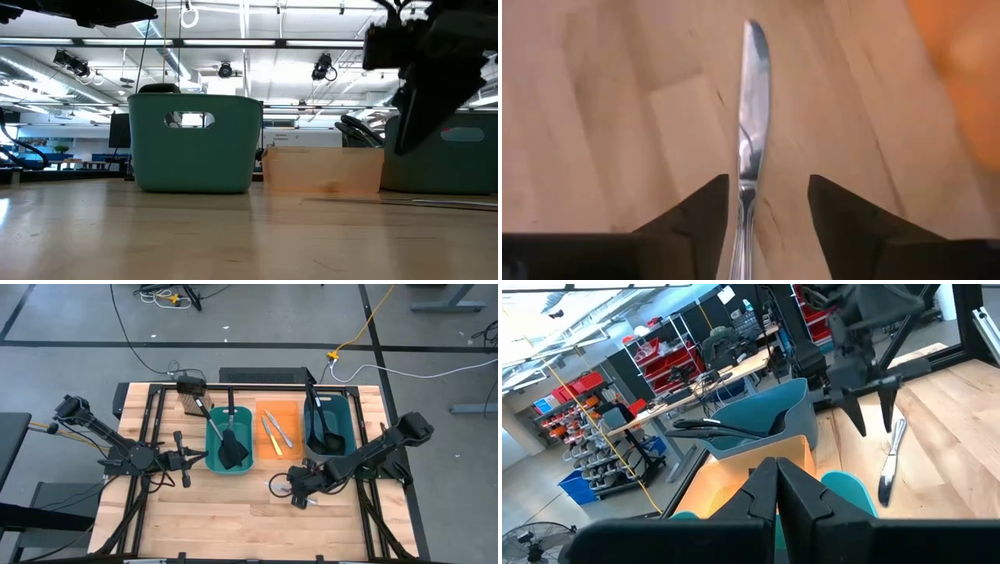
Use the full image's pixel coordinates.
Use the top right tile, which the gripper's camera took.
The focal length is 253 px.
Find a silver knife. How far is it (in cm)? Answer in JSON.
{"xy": [749, 117], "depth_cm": 16.6}
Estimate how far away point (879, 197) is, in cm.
15.6
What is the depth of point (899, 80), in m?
0.16
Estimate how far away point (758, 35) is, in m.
0.17
